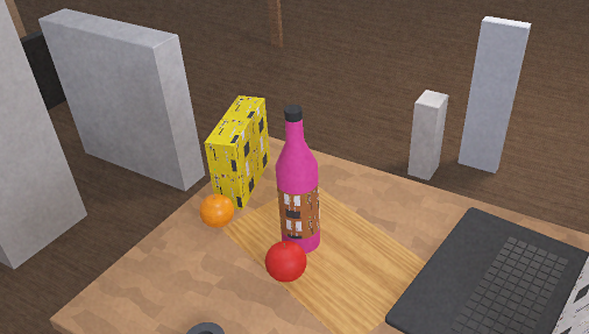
Less than 1200 millimetres between the lens and the bottle at pixel (298, 185)? Write 1 for yes and 0 for no.
Answer: 1
depth of the laptop at pixel (533, 296)
Answer: 909 millimetres
Tell me how far it is between the bottle at pixel (298, 185) and the spot at pixel (226, 165).
Answer: 213 millimetres
Tell me which of the spot at pixel (11, 291) and the box at pixel (239, 150) sits nearer to the lens.
Answer: the box at pixel (239, 150)
What's the distance to the spot at pixel (261, 170) from the camera position?
Answer: 1244 millimetres
